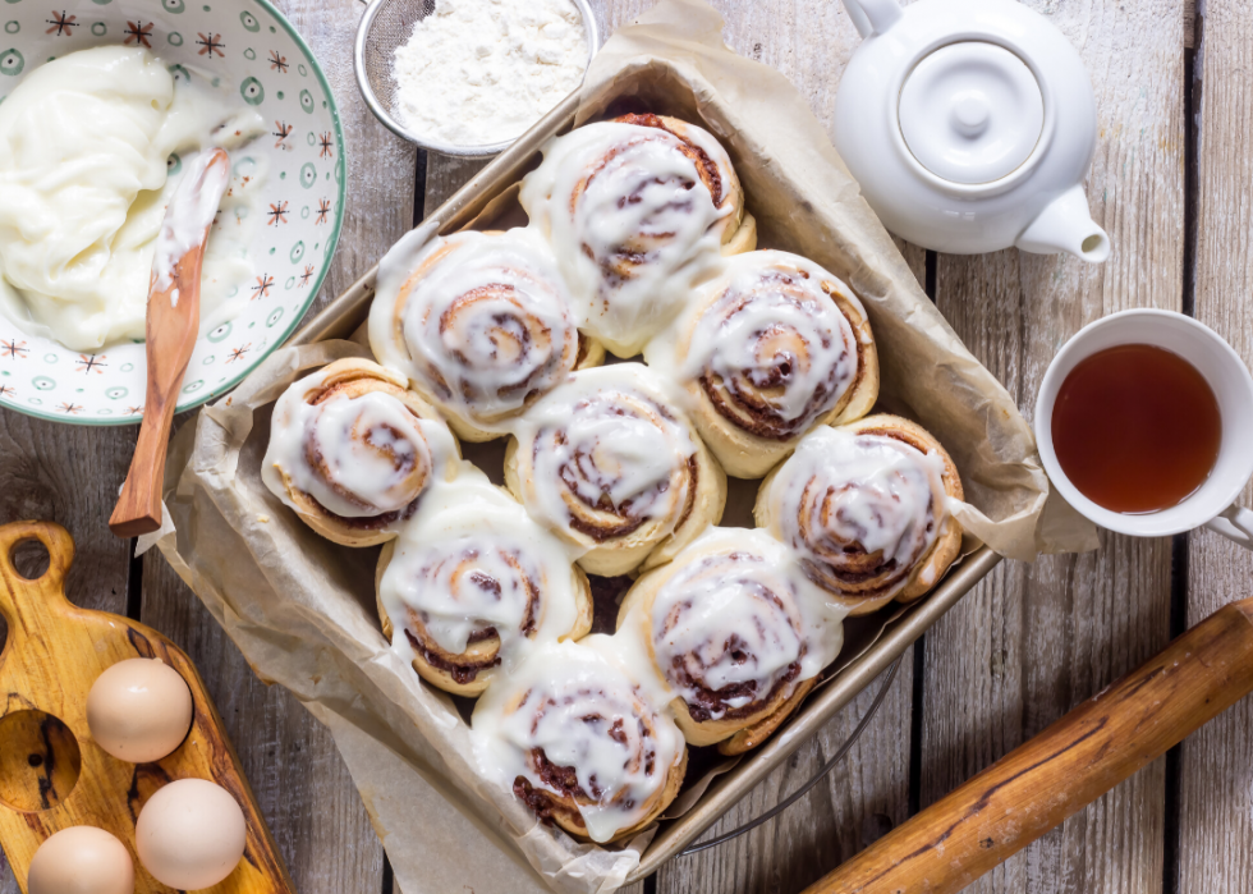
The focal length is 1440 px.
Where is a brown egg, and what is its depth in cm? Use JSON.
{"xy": [140, 710], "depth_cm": 58.3}
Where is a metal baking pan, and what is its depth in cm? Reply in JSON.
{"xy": [834, 690], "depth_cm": 56.6}
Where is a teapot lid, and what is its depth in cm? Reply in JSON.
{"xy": [971, 111], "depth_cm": 55.8}
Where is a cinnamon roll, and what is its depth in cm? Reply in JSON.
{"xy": [637, 220], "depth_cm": 55.4}
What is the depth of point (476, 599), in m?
0.552
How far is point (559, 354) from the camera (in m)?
0.562
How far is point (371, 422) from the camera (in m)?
0.549
